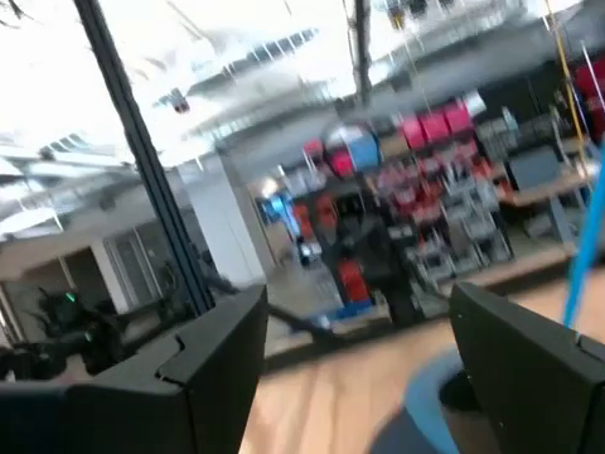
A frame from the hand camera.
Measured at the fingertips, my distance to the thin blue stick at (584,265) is 188 mm.
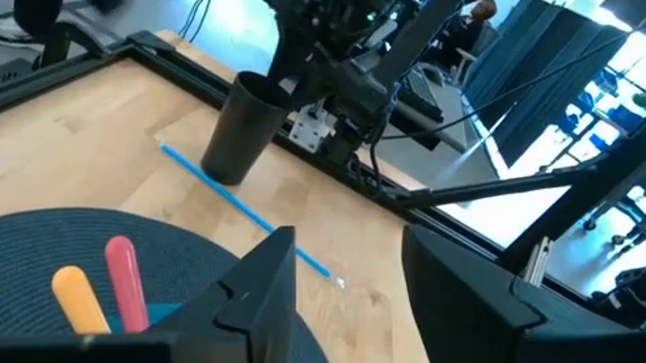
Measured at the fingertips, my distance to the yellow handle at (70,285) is 199 mm.
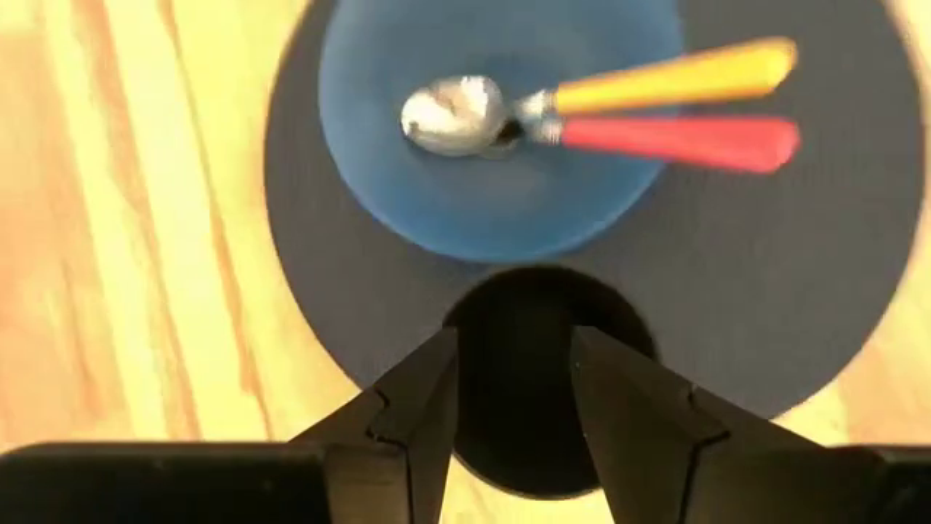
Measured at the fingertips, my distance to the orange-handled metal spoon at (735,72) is 155 mm.
